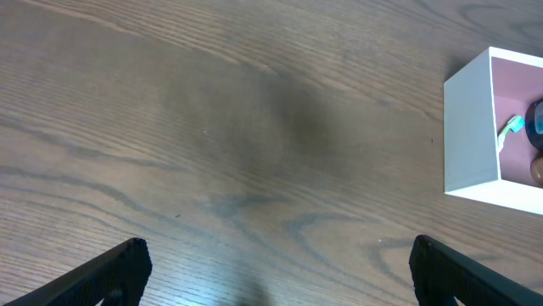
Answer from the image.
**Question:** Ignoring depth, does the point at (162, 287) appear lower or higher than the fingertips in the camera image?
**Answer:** In the camera image, the point at (162, 287) appears lower than the fingertips.

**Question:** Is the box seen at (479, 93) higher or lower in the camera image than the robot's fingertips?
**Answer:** The box seen at (479, 93) is higher in the camera image.

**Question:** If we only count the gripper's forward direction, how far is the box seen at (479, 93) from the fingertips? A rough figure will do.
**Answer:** I'd say 29 cm.

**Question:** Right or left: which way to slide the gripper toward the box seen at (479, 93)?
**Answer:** I'd say right.

